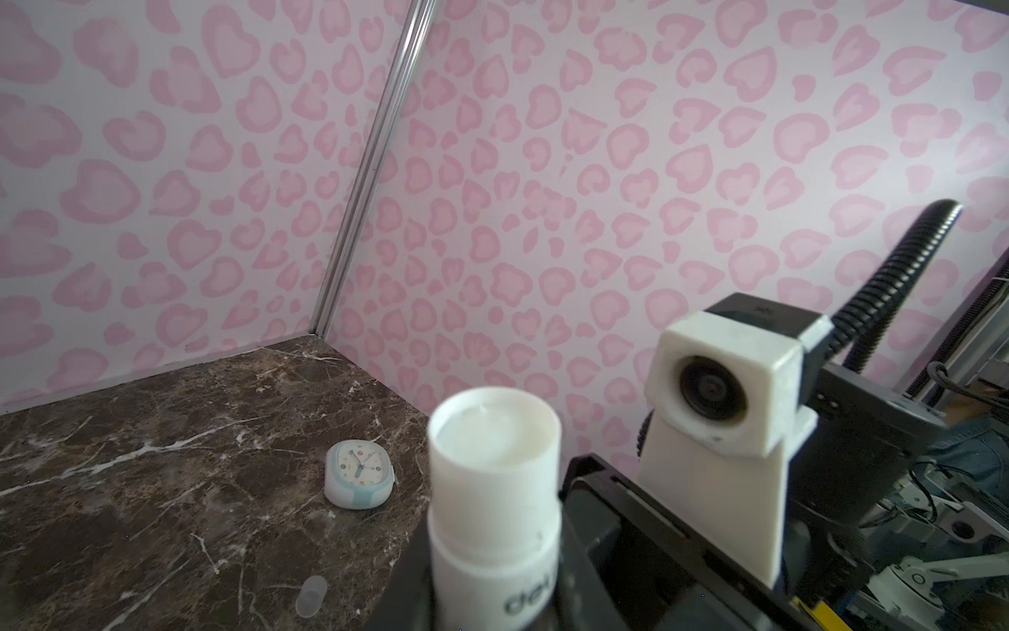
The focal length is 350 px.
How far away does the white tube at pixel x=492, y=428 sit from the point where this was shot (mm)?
61 mm
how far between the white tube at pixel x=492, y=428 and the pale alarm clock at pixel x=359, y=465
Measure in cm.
53.4 cm
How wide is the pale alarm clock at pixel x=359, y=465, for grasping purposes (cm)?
9.4 cm
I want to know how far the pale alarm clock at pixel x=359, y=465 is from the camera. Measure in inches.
20.5 in
